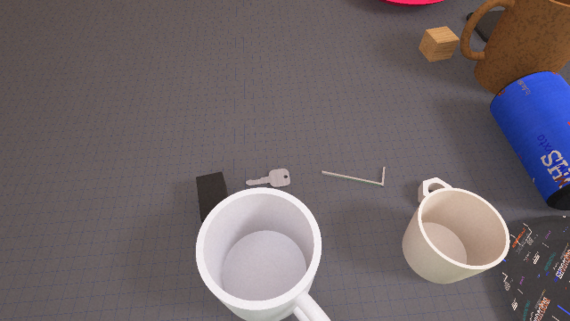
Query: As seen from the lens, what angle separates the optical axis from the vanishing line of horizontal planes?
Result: 55 degrees
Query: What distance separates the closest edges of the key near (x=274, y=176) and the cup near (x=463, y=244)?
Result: 11 centimeters
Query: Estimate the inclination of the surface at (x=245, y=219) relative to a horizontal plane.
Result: 88 degrees
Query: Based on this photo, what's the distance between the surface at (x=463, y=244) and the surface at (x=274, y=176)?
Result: 18 centimeters
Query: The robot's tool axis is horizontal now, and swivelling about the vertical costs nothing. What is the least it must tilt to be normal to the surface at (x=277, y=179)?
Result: 90 degrees
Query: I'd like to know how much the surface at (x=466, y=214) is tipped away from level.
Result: 86 degrees
